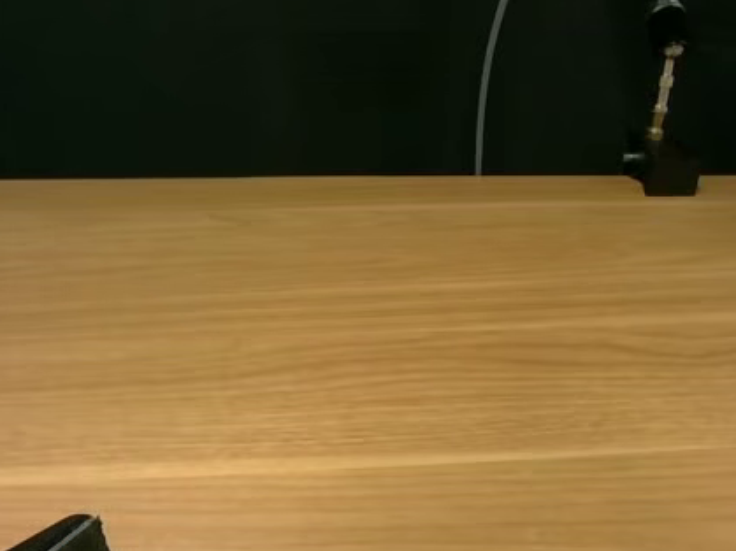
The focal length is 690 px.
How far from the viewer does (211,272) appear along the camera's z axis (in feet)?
1.523

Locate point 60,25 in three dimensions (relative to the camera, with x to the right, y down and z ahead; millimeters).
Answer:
(-272, -222, 642)

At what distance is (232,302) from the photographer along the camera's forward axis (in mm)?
430

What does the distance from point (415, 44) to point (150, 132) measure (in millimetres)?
269

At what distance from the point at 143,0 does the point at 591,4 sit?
1.337 ft

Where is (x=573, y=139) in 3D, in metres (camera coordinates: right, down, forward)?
(0.213, -0.141, 0.702)

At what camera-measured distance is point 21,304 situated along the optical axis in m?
0.431

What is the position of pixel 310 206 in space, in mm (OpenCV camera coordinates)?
(-45, -55, 556)

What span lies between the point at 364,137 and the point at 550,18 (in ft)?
0.692

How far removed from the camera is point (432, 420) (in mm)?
332

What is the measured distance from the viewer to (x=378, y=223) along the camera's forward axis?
52.6 centimetres

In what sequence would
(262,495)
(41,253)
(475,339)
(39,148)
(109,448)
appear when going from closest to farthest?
1. (262,495)
2. (109,448)
3. (475,339)
4. (41,253)
5. (39,148)

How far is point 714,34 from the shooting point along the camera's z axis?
2.180 feet

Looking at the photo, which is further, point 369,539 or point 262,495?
point 262,495

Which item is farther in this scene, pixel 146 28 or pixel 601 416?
pixel 146 28

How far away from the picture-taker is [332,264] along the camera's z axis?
1.550 feet

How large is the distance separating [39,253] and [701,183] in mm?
541

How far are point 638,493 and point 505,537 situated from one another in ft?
0.215

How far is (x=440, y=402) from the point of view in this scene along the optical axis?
1.123 ft

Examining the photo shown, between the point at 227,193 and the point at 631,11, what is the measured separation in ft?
1.358

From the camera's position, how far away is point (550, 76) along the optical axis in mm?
672

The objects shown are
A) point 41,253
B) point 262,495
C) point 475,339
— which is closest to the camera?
point 262,495

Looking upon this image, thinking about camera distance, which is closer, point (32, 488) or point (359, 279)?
point (32, 488)
